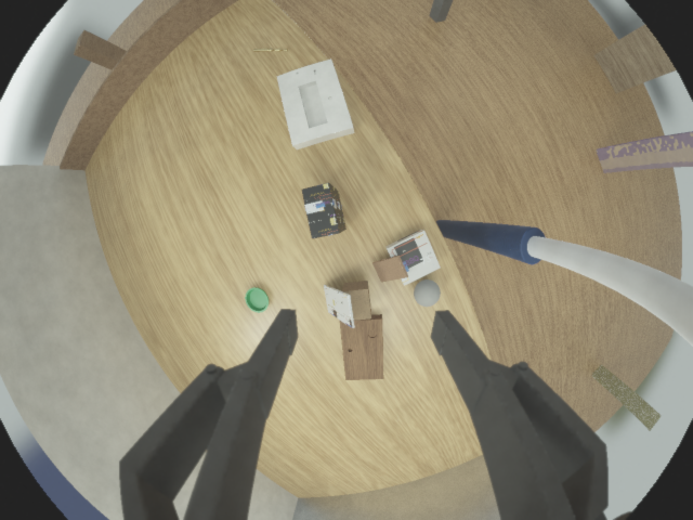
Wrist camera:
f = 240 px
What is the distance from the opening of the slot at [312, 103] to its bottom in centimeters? 1.6 cm.
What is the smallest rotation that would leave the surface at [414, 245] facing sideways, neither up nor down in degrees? 90 degrees.
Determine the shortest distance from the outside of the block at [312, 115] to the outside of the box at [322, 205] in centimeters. 11.2 cm.
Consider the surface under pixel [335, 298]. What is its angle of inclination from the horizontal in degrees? 56 degrees.
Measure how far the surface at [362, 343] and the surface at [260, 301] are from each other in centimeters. 25.7 cm.
